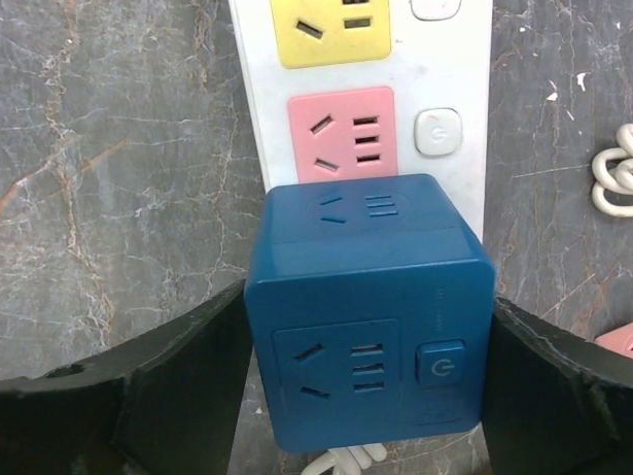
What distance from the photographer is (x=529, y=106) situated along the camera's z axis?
243 mm

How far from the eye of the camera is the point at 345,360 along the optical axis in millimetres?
106

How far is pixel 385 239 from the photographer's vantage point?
10.6 cm

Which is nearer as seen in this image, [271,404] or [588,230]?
[271,404]

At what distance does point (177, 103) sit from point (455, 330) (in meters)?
0.148

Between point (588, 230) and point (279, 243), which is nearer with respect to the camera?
point (279, 243)

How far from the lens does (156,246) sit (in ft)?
0.638

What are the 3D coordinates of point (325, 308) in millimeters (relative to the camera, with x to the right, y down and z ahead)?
(2, 16, 100)

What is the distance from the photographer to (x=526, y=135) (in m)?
0.244

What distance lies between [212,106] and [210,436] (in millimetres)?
136

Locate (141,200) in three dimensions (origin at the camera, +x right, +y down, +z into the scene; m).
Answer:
(-0.071, -0.015, 0.191)

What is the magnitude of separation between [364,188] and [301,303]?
5.0 cm

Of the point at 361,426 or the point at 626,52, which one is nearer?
the point at 361,426

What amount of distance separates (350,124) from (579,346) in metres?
0.087

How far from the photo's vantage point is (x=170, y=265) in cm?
19.7

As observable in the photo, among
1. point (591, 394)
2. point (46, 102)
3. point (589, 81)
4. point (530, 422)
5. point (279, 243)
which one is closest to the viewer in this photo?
point (591, 394)

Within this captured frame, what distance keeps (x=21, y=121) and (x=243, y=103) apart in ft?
0.270

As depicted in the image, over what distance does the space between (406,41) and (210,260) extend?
0.124 metres

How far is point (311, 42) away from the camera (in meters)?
0.126

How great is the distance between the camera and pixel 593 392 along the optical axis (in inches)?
2.48

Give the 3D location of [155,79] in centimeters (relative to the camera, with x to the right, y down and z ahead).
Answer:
(-6.5, -6.4, 18.8)

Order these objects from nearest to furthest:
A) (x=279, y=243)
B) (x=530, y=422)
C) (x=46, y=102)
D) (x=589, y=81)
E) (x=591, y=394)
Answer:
1. (x=591, y=394)
2. (x=530, y=422)
3. (x=279, y=243)
4. (x=46, y=102)
5. (x=589, y=81)

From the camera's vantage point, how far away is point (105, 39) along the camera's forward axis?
182 millimetres
